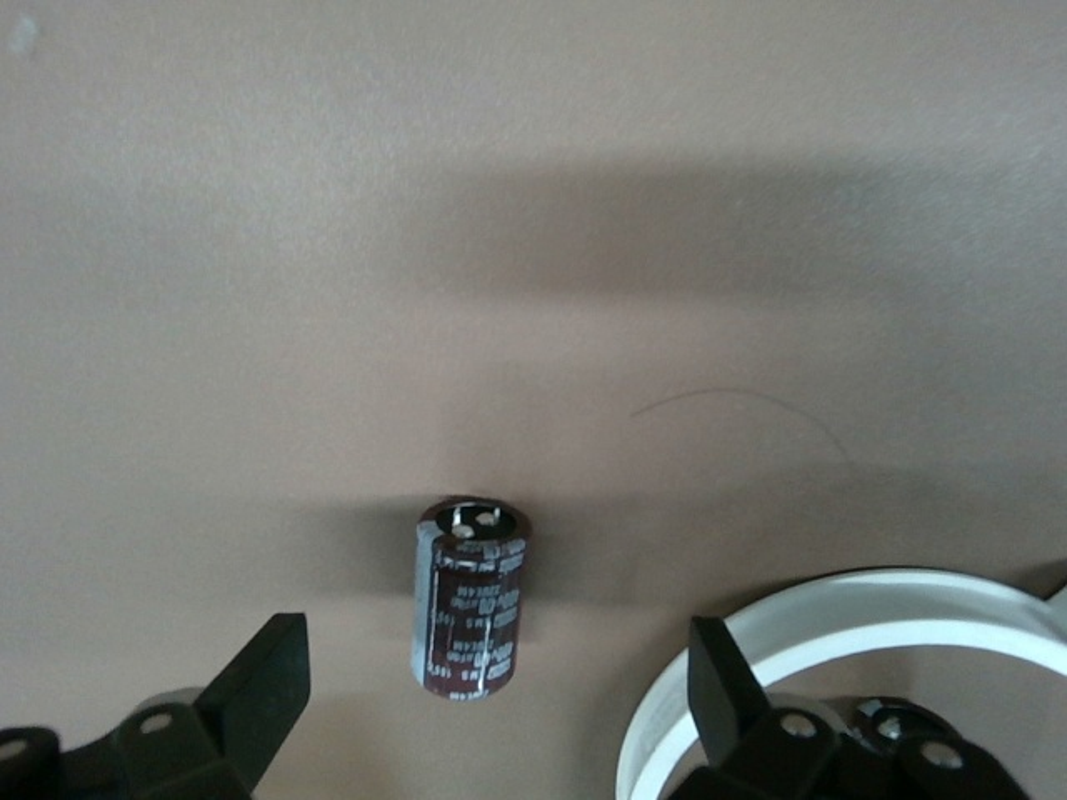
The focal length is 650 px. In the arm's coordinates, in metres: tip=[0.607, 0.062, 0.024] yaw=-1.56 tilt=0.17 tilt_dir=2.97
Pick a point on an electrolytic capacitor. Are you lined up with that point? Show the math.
Electrolytic capacitor: pixel (470, 595)
Going straight down, the gripper lands at: (499, 641)
Error right in the image ≈ -0.007 m
Error up in the image ≈ 0.014 m
Image right, in the arm's axes = (cos(yaw), sin(yaw)) = (cos(-1.56), sin(-1.56)) = (0.011, -1.000)
Image up, in the arm's axes = (-sin(yaw), cos(yaw)) = (1.000, 0.011)
Move = error right × image right + error up × image up = -0.007 × (0.011, -1.000) + 0.014 × (1.000, 0.011) = (0.014, 0.007) m
Target = tip + move = (0.607, 0.062) + (0.014, 0.007) = (0.621, 0.069) m
Distance to move = √(0.014² + 0.007²) = 0.016 m
Lined up (within 0.02 m)? 0.016 < 0.02, so yes
